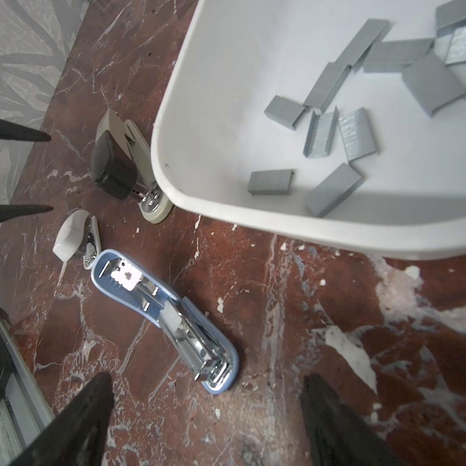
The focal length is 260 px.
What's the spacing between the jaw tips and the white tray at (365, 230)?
2.8 in
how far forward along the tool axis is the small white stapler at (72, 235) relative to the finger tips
6.7 in
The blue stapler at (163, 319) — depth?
6.8 in
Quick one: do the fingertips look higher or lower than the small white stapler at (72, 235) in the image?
lower
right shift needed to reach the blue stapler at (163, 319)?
no
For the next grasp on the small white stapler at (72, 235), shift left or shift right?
left
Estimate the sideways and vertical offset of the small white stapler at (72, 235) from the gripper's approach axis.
left: 5.0 in; down: 1.2 in
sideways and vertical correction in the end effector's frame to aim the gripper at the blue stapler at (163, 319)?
left: 1.0 in; down: 1.4 in
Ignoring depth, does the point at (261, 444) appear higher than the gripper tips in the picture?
no
